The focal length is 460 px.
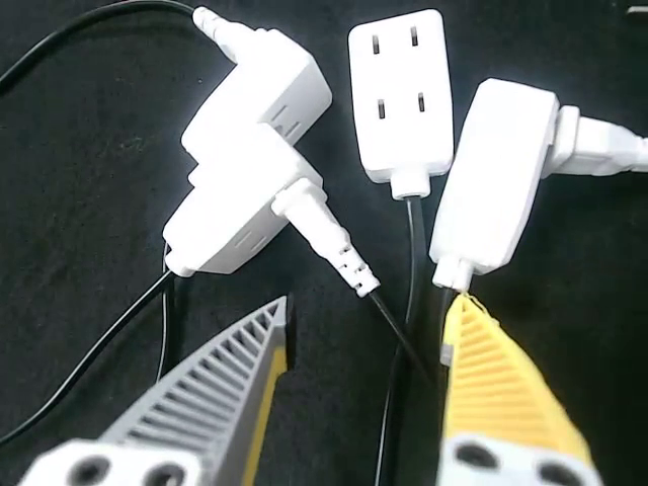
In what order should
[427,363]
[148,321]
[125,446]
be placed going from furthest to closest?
1. [148,321]
2. [427,363]
3. [125,446]

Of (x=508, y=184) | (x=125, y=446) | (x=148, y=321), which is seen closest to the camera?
(x=125, y=446)

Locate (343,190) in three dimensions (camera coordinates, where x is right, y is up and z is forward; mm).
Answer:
(11, 16, 159)

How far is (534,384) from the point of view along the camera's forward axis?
90 millimetres

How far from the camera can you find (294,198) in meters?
0.138

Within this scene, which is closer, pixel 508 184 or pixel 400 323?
pixel 508 184

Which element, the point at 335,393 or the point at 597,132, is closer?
the point at 597,132

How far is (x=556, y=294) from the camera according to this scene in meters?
0.135

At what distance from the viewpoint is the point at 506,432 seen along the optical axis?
3.12 inches

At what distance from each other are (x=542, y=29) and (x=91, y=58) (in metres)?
0.182

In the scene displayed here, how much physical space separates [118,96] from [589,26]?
0.178m

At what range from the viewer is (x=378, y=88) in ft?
0.469

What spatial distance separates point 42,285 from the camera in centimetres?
18.7

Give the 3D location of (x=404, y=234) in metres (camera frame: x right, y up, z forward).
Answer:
(0.030, 0.001, 0.151)

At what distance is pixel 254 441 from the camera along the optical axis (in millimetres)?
92

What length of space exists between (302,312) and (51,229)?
0.115 m

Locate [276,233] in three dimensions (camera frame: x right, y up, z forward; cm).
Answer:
(-1.3, 0.1, 15.9)

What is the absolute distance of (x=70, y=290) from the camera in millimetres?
182

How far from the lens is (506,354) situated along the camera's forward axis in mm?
99

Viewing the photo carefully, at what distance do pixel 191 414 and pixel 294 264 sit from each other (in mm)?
79

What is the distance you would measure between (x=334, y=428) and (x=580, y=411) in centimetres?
7.0

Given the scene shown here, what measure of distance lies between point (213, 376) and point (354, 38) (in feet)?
0.365
